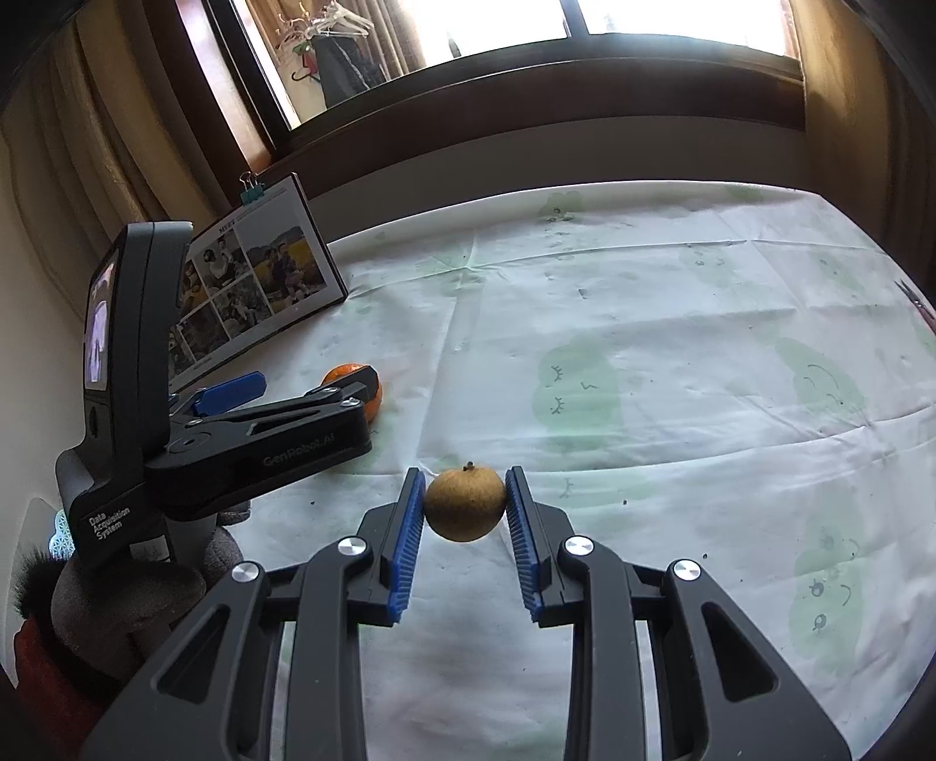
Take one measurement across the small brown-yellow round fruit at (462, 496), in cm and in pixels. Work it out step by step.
Actual size: about 2.4 cm
Edge pixels: (452, 469), (478, 538)
Size in the image = sqrt((478 - 452)^2 + (538 - 469)^2) = 74 px
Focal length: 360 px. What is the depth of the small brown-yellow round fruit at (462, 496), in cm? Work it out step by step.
Distance from the camera = focal length * actual size / size in the image = 360 * 2.4 / 74 = 11.7 cm
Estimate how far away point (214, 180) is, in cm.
59.9
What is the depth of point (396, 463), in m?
0.185
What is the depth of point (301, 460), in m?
0.105
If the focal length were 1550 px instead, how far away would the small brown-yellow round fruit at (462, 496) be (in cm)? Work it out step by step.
Distance from the camera = focal length * actual size / size in the image = 1550 * 2.4 / 74 = 50.3 cm
